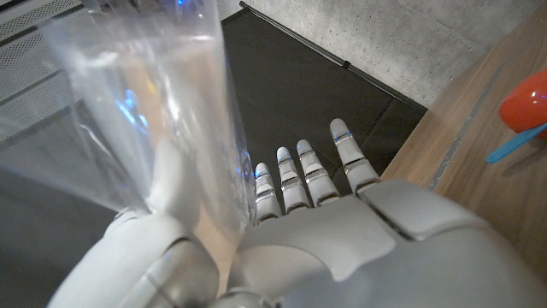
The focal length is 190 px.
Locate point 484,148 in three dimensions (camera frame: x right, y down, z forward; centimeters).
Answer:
(26.0, -1.2, 23.0)

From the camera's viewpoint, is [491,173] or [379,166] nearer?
[491,173]

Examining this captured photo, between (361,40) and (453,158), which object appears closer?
(453,158)

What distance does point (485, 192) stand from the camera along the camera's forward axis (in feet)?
0.589

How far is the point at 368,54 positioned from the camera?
0.776 meters

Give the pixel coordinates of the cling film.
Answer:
[146, 103]

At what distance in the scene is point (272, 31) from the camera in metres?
0.871

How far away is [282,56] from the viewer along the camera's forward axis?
2.610 ft

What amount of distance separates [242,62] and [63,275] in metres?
0.775

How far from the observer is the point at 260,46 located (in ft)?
2.682

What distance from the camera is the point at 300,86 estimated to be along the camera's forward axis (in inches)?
28.60

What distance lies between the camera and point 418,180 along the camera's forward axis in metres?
0.327

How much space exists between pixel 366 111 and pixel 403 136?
144 millimetres

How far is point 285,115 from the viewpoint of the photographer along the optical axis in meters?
0.662

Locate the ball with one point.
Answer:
(523, 99)

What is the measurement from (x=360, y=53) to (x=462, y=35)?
31.4 cm

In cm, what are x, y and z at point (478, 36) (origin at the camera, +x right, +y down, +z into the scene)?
(58.4, -31.5, 53.3)

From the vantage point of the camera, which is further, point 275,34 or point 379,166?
point 275,34

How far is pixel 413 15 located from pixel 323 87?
327 mm
